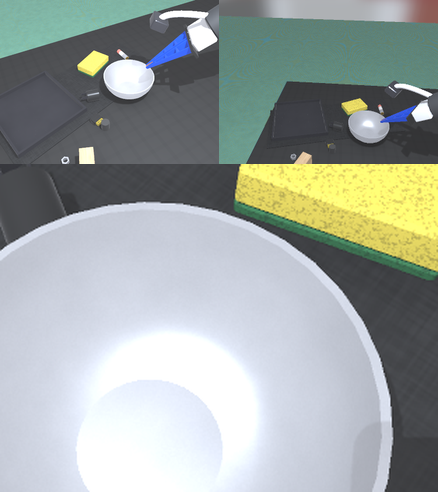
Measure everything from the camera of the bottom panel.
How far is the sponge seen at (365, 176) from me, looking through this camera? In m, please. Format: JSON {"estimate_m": 0.239}
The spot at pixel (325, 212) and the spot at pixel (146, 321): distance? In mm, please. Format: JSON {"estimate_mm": 86}
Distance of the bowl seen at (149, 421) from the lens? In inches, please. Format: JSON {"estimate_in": 8.1}
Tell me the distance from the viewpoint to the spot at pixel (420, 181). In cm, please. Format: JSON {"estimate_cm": 23.9}
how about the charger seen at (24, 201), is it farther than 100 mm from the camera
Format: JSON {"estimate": true}
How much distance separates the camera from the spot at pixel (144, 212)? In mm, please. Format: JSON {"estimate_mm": 189}
